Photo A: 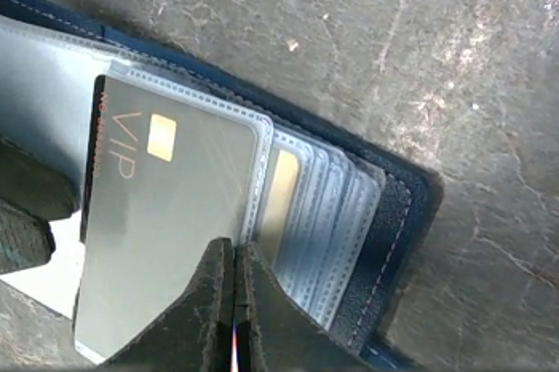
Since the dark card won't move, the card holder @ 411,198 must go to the left in the image to meet it.
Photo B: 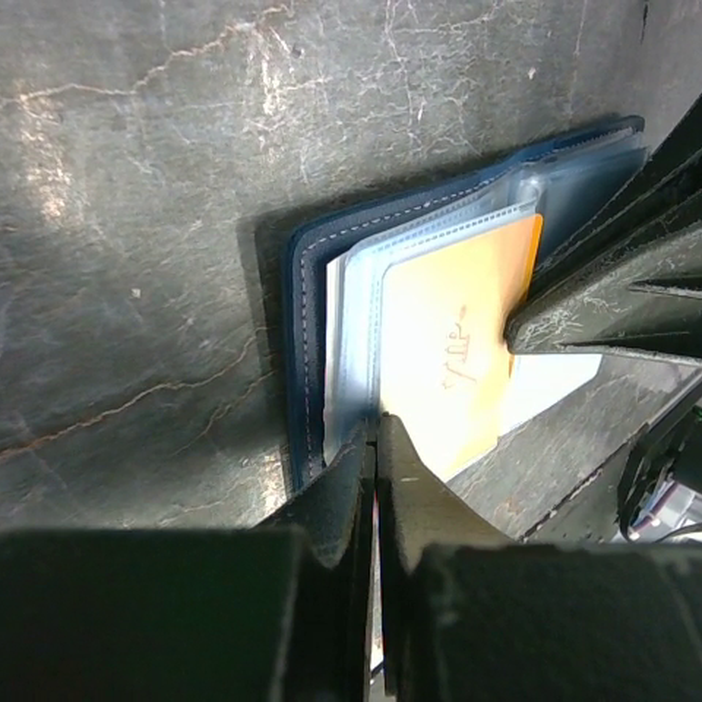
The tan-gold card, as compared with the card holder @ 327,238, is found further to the right in the image.
